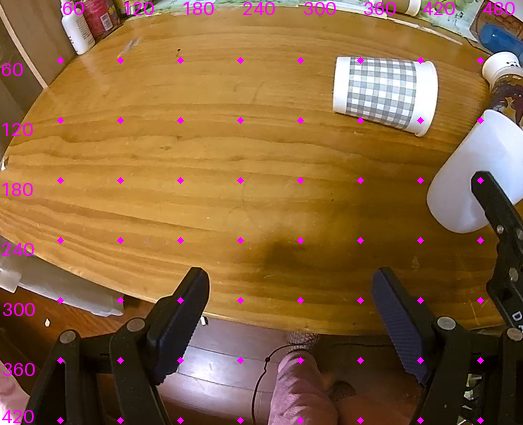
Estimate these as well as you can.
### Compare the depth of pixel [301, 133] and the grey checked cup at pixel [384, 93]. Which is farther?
Pixel [301, 133]

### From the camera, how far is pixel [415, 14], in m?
Roughly 0.300 meters

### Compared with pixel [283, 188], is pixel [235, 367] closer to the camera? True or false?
False

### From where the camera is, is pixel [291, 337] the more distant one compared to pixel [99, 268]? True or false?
True

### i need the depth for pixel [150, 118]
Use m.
Roughly 0.239 meters

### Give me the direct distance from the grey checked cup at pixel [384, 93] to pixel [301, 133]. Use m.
Roughly 0.080 meters

